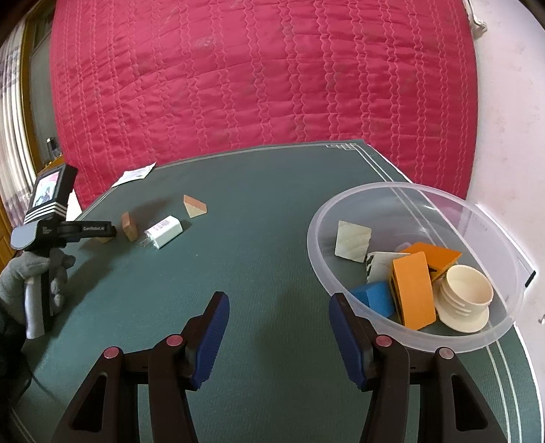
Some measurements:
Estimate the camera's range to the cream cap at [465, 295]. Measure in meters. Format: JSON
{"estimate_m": 0.117}
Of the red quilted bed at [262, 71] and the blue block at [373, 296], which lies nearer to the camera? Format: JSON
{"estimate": "blue block"}
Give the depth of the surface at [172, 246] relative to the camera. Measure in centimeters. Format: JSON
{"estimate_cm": 26.9}
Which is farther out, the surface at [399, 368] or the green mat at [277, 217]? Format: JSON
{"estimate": "green mat at [277, 217]"}
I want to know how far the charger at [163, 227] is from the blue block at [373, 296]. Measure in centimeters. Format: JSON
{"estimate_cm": 25.4}
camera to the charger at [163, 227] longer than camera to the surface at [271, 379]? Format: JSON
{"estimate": true}
